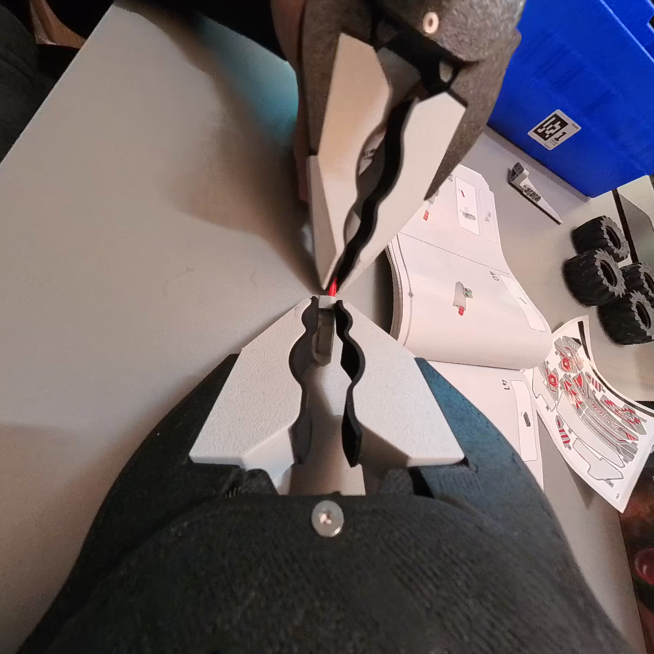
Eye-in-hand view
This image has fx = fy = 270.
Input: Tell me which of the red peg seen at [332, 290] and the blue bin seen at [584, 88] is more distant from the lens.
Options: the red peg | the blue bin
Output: the blue bin
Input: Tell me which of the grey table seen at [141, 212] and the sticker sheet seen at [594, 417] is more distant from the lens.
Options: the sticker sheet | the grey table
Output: the sticker sheet
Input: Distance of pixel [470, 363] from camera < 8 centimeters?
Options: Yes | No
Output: No
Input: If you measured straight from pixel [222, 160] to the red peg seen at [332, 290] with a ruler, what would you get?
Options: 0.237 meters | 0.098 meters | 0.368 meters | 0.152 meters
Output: 0.098 meters
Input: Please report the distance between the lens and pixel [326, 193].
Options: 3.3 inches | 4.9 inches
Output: 4.9 inches
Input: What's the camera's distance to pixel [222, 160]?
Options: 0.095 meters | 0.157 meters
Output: 0.157 meters
